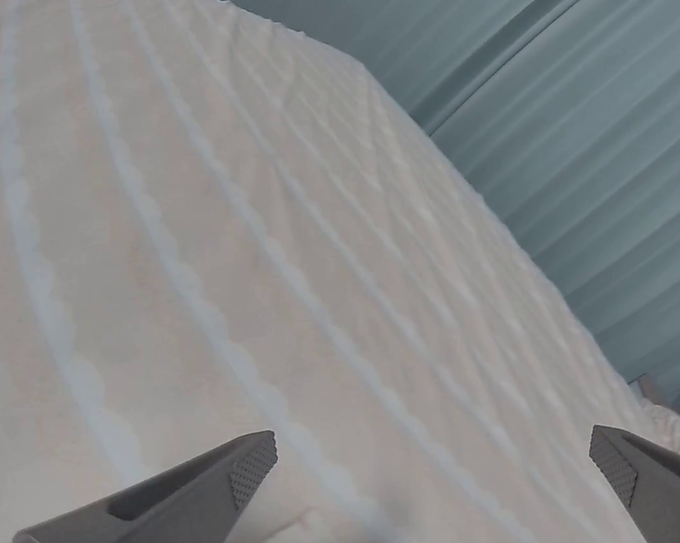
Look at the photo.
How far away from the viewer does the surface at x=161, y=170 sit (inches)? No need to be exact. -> 9 in
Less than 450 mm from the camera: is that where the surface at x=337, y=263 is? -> Yes
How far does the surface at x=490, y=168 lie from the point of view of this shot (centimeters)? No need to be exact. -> 108 cm
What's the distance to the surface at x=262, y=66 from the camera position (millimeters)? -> 472 mm
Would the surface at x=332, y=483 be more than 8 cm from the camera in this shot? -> Yes
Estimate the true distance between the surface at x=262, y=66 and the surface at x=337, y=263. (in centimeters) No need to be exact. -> 37 cm
